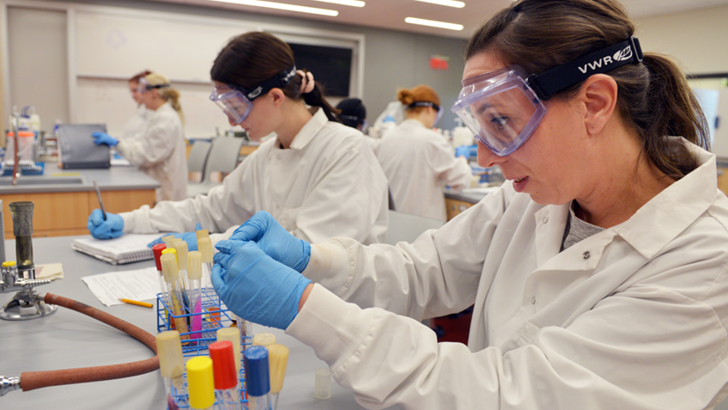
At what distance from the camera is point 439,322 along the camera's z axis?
3154mm

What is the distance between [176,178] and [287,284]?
3.40 meters

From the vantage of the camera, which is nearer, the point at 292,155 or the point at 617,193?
the point at 617,193

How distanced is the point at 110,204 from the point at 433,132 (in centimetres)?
218

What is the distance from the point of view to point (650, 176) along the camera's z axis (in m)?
0.85

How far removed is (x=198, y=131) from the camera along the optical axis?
23.0 ft

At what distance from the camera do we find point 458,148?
169 inches

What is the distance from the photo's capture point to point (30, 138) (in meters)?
3.38

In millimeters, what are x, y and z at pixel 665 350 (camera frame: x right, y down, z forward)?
(418, 201, 666)

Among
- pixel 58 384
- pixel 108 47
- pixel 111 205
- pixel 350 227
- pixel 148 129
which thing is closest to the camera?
pixel 58 384

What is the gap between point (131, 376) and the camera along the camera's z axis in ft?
2.85

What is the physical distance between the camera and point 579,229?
0.95m

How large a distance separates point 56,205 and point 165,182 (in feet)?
4.25

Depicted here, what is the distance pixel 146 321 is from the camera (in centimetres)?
114

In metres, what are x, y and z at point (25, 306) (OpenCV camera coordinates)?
(-0.82, 0.24, 1.16)

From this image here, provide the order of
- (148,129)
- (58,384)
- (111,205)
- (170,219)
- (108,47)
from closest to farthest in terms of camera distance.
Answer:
(58,384), (170,219), (111,205), (148,129), (108,47)

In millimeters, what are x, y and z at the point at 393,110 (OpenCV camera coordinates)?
(456, -1455, 7398)

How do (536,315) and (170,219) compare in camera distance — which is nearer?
(536,315)

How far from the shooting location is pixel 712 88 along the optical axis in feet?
22.4

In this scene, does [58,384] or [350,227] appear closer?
[58,384]

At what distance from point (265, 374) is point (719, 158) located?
297 inches

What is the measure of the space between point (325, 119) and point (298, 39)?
6312 mm

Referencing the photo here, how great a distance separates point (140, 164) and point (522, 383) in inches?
147
